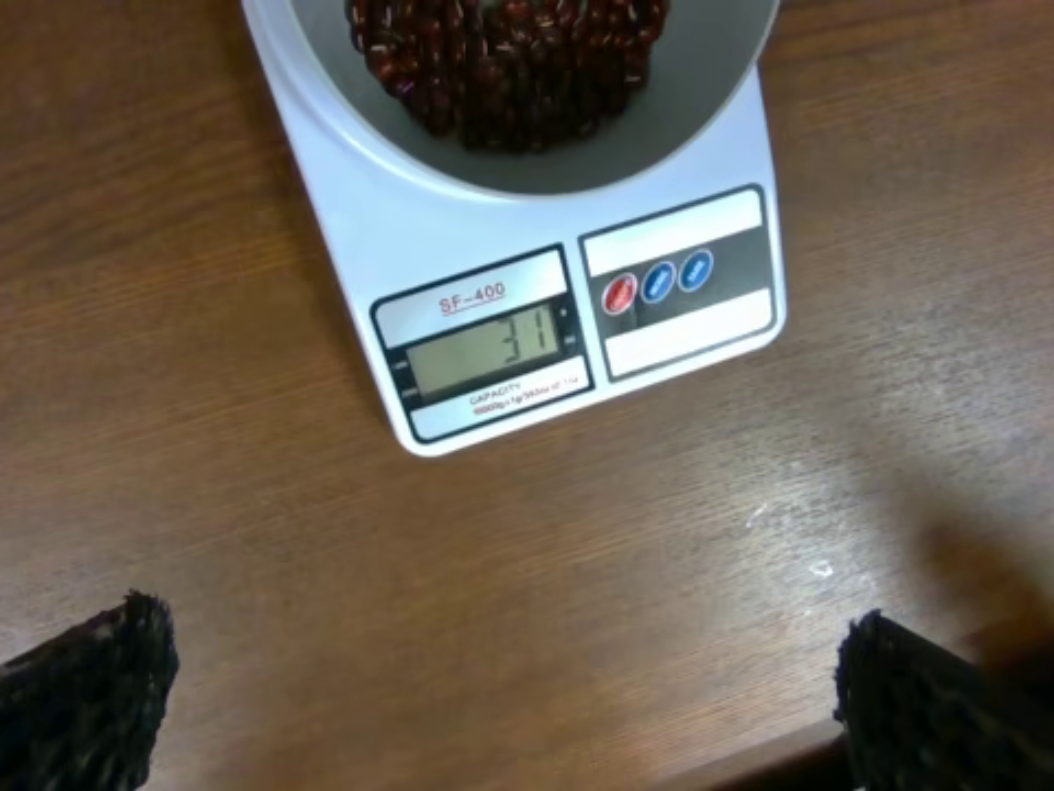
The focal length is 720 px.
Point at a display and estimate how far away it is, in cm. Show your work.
Pixel: (510, 341)
Endpoints: (415, 372), (551, 329)
Size in the image = sqrt((551 - 415)**2 + (372 - 329)**2) = 143 px
Real size ~ 5.0 cm
Depth = focal length * real size / size in the image = 720 * 5.0 / 143 = 25.2 cm
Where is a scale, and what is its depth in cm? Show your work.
Pixel: (558, 275)
Endpoints: (324, 229), (776, 215)
Size in the image = sqrt((776 - 324)**2 + (229 - 215)**2) = 452 px
Real size ~ 15.5 cm
Depth = focal length * real size / size in the image = 720 * 15.5 / 452 = 24.7 cm
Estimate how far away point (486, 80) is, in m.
0.20
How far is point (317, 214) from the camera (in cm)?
22.4
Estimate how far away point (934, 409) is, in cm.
31.1
